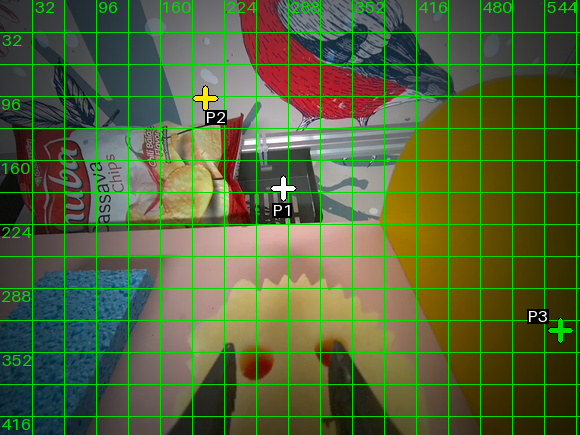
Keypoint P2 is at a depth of 35 cm.
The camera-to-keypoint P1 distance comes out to 37 cm.
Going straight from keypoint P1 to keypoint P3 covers 31 cm.
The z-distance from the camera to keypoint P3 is 9 cm.
